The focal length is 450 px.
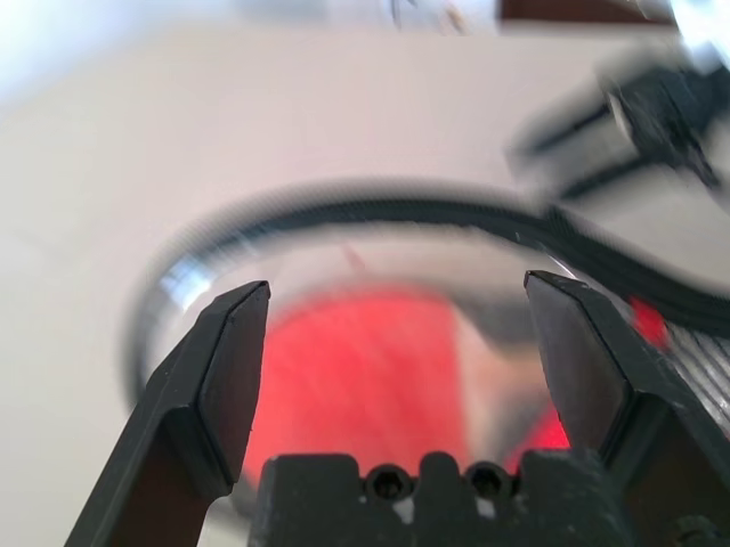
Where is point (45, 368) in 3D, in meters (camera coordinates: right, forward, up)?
(-0.246, 0.345, -0.072)

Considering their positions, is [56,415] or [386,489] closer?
[386,489]

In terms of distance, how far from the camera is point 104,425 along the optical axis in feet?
1.000

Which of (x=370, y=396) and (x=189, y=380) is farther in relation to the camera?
(x=370, y=396)

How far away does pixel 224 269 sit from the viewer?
409mm

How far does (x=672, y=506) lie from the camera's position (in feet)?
0.226

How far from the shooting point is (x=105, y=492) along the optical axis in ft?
0.205

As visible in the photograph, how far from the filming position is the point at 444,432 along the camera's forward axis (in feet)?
0.866

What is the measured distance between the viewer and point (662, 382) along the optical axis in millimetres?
75

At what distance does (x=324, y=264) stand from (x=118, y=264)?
20.1 cm

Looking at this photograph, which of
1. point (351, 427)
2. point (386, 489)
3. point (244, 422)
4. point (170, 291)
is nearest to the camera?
point (386, 489)

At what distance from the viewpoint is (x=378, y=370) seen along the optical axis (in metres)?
0.299

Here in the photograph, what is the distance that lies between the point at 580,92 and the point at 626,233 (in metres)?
0.289

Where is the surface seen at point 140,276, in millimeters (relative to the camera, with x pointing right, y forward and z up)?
(-206, 413, -1)

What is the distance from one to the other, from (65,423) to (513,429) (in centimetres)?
29.6

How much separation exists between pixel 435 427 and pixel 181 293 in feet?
0.813

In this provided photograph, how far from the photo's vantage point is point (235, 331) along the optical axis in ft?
0.324

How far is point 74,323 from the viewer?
0.377 m

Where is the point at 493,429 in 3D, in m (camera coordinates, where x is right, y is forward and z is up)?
(0.074, 0.260, -0.089)

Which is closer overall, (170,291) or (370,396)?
(370,396)

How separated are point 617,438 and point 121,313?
1.286ft

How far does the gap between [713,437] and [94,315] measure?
1.389 feet

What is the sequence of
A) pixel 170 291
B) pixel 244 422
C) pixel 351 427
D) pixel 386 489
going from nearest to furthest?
pixel 386 489 < pixel 244 422 < pixel 351 427 < pixel 170 291
